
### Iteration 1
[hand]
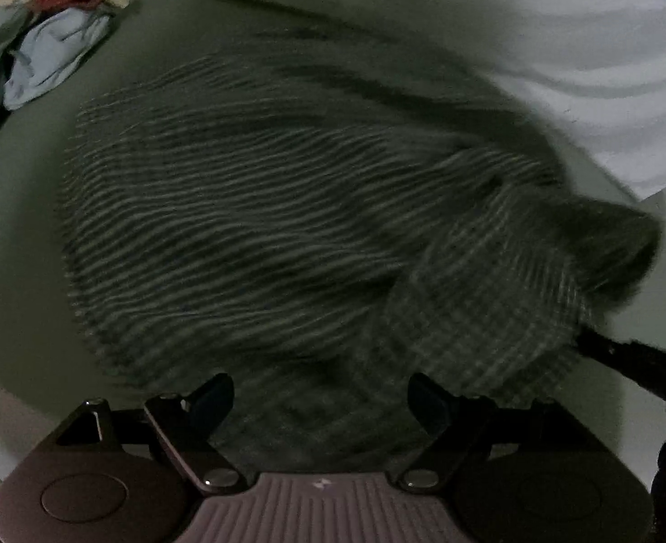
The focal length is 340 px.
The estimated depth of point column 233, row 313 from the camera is 23.0 cm.

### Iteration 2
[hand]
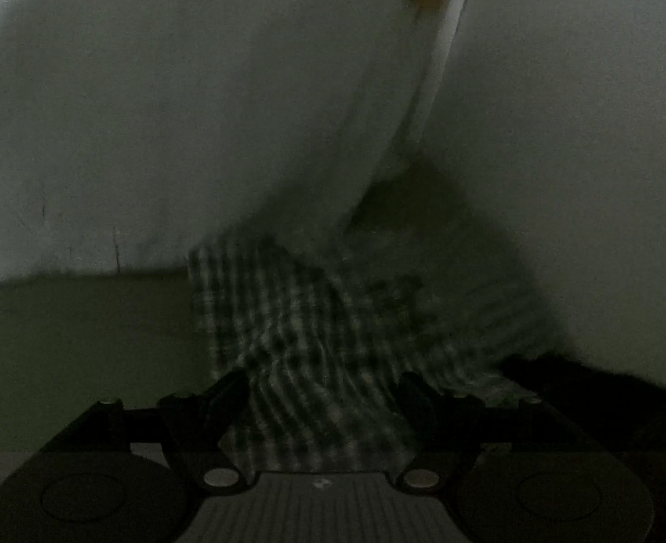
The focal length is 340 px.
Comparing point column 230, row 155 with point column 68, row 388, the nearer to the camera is point column 68, row 388.
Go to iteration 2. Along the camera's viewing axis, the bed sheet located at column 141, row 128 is 20.5 cm out.
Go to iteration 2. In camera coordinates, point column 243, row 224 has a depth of 27.5 cm.
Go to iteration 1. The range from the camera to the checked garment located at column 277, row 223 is 26.3 cm.
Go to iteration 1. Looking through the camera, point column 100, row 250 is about 21.8 cm away.
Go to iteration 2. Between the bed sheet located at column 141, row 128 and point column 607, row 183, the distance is 33.6 cm.
